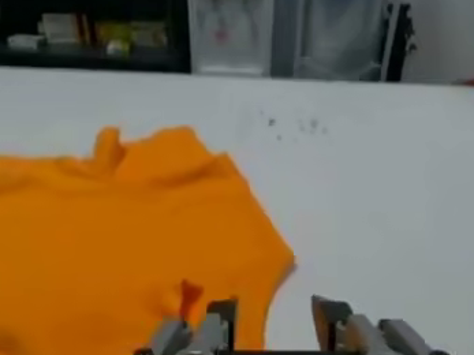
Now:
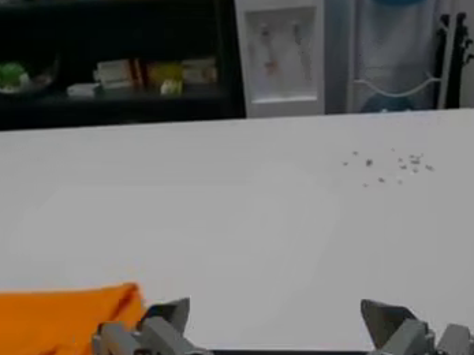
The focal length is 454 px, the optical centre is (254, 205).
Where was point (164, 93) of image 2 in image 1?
[111, 53]
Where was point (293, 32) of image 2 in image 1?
[242, 3]
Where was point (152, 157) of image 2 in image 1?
[68, 101]
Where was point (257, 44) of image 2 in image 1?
[207, 11]
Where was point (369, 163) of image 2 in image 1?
[273, 122]
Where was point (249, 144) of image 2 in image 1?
[165, 97]
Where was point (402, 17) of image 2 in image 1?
[352, 1]
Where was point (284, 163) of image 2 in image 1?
[194, 116]
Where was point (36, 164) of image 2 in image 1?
out of view
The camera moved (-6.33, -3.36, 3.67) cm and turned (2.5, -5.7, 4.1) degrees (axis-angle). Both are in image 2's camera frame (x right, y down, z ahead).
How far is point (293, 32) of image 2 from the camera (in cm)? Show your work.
Match in image 1: (242, 3)
Lens distortion: small
With the camera's turn undone = (242, 3) rotated by (-2.5, 5.7, -4.1) degrees = (274, 26)
Shift in x = 274 - 293 = -19 px
Pixels from centre = 274 - 254 = 20 px
Depth = (focal length * move right - pixels from centre * move ahead) / shift = (454 * (-6.33) - 20 * 3.67) / (-19) = (-2873.82 - 73.4) / (-19) = -2947.22 / (-19) = 155.1 cm
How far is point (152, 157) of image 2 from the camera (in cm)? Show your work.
Match in image 1: (68, 101)
Lens distortion: small
With the camera's turn undone = (68, 101) rotated by (-2.5, 5.7, -4.1) degrees = (114, 136)
Shift in x = 114 - 152 = -38 px
Pixels from centre = 114 - 254 = -140 px
Depth = (focal length * move right - pixels from centre * move ahead) / shift = (454 * (-6.33) - (-140) * 3.67) / (-38) = (-2873.82 - (-513.8)) / (-38) = -2360.02 / (-38) = 62.1 cm
